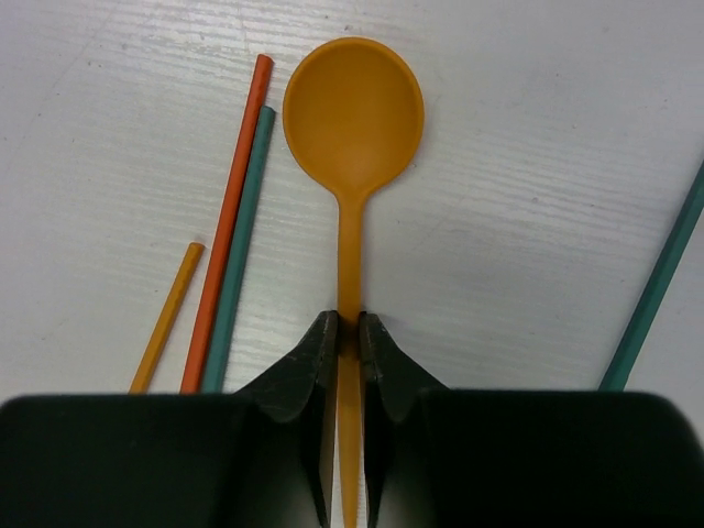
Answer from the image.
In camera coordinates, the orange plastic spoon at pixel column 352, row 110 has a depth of 12.5 cm.
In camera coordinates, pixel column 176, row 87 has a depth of 13.6 cm.
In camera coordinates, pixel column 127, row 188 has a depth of 14.4 cm.
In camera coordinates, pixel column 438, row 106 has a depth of 13.4 cm.
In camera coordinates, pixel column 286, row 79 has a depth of 13.4 cm.
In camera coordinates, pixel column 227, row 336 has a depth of 15.2 cm.
